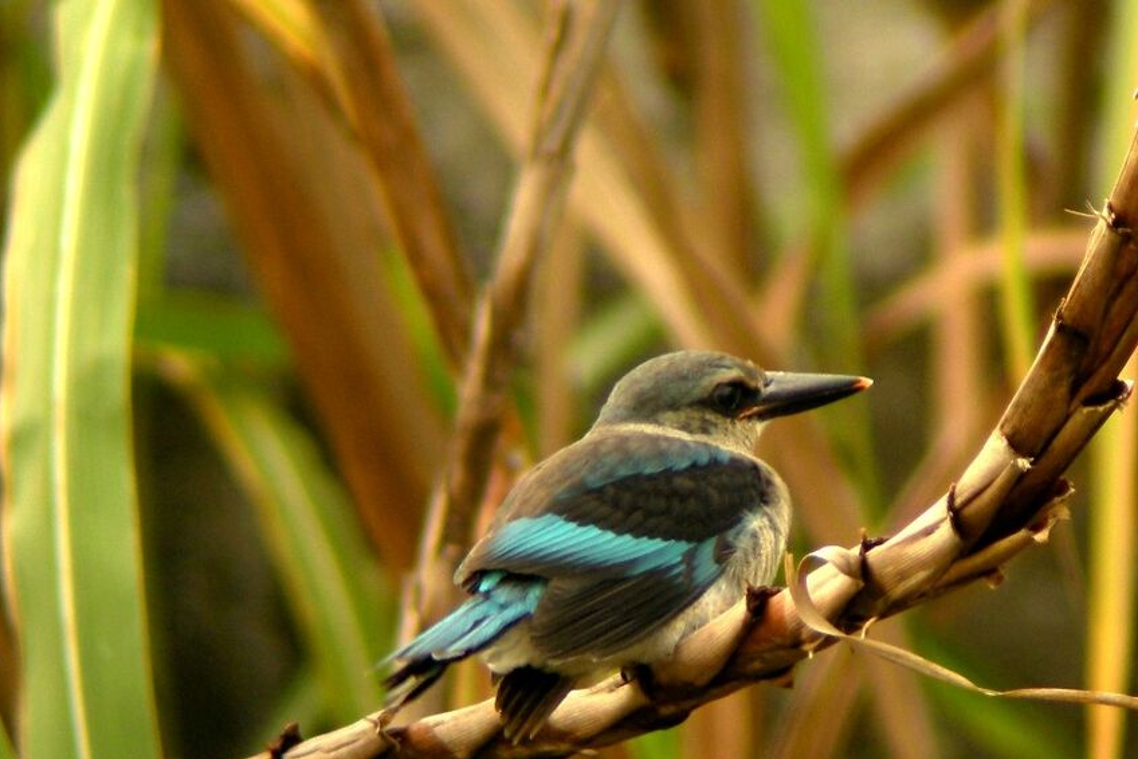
Question: Give an estimate of the distance between the green leaf @ column 302, row 535 and the bird @ column 622, row 536.
A: 247 mm
B: 163 mm
Answer: A

Question: Give an estimate of the distance between the point at column 679, row 687 and the point at column 623, row 523.
A: 81 mm
B: 331 mm
C: 164 mm
D: 40 mm
Answer: C

Question: Give an estimate of the distance between the point at column 290, row 137 and the point at column 540, row 724.
A: 348 mm
B: 566 mm
Answer: A

Question: I want to know how far the bird @ column 622, row 536 is from the camera.
A: 1144 mm
B: 2889 mm
C: 1818 mm
D: 720 mm
Answer: D

Question: Compare the depth of the point at column 623, row 523 and the green leaf @ column 302, row 535; which is closer to the camera?
A: the green leaf @ column 302, row 535
B: the point at column 623, row 523
Answer: B

Question: What's nearer the camera in this picture, the point at column 540, row 724 or the point at column 290, row 137?
A: the point at column 540, row 724
B: the point at column 290, row 137
Answer: A

Question: Find the depth of the point at column 679, row 687.
A: 567 mm
B: 2562 mm
C: 5448 mm
D: 1205 mm
Answer: A

